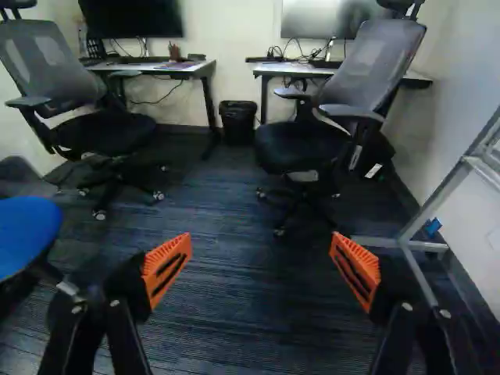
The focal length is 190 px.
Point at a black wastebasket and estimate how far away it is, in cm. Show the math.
Position in the image: (237, 113)
Opposite edges: (238, 101), (238, 144)
Size in pixels = 144 - 101 = 43 px
Real size ≈ 42.6 cm
Distance from the camera = focal length * real size / size in pixels = 190 * 42.6 / 43 = 188.2 cm
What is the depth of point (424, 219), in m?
0.87
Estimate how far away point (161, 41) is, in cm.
165.6
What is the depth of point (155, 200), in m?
1.38
